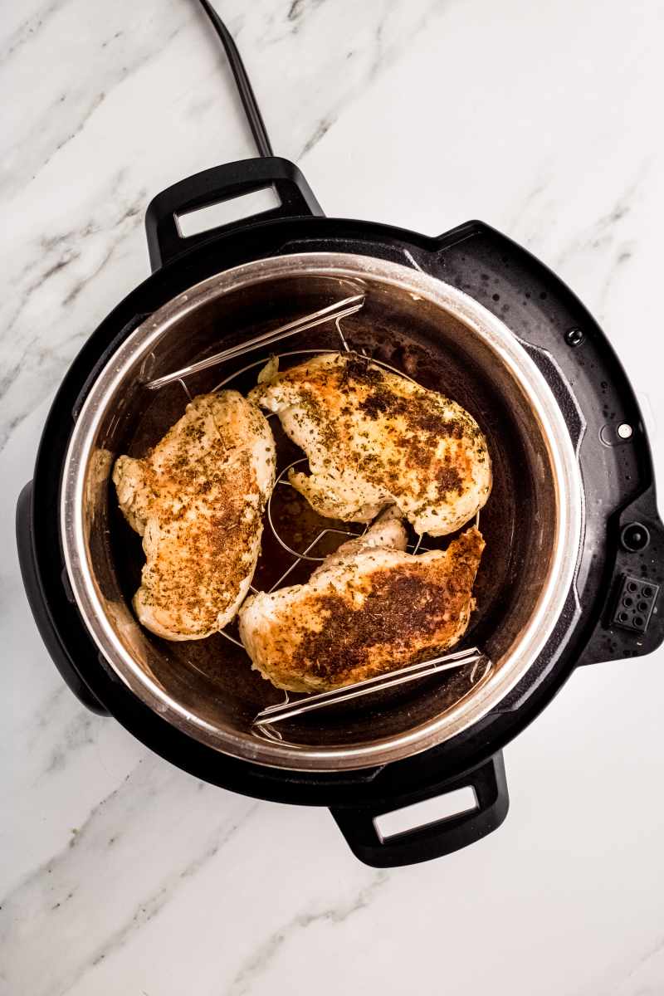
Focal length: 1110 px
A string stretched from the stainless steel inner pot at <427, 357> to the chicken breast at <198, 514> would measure 14.0 centimeters.
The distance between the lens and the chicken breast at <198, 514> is 51.8 centimeters.
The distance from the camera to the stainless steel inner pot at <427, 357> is 55.4 centimeters.
